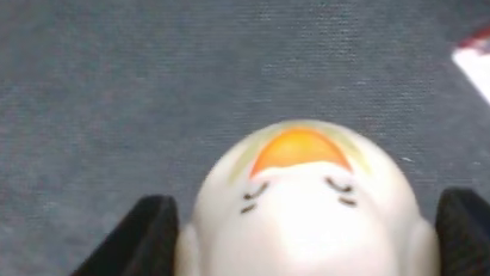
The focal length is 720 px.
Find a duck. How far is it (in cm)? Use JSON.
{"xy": [306, 247], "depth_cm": 9.8}
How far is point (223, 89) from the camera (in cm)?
32.1
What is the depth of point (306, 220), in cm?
10.0
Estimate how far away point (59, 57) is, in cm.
32.0
